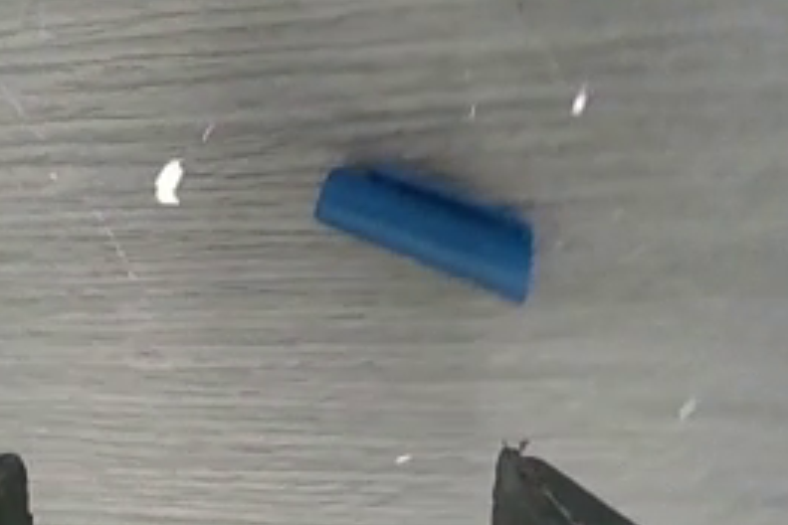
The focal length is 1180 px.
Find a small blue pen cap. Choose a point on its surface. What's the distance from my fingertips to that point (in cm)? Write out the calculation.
Where the fingertips would meet: at (250, 479), depth ≈ 14.9 cm
Small blue pen cap: at (392, 207), depth ≈ 21.5 cm
Ahead = object depth - fingertip depth = 21.5 - 14.9 = 6.6 cm
Right of the fingertips ≈ 2.5 cm
Down from the fingertips ≈ -4.2 cm
Total distance = √(ahead² + right² + down²) = √(6.6² + 2.5² + (-4.2)²) = 8.2 cm
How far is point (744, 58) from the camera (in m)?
0.197
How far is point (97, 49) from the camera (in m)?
0.228
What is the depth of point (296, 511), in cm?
24.7
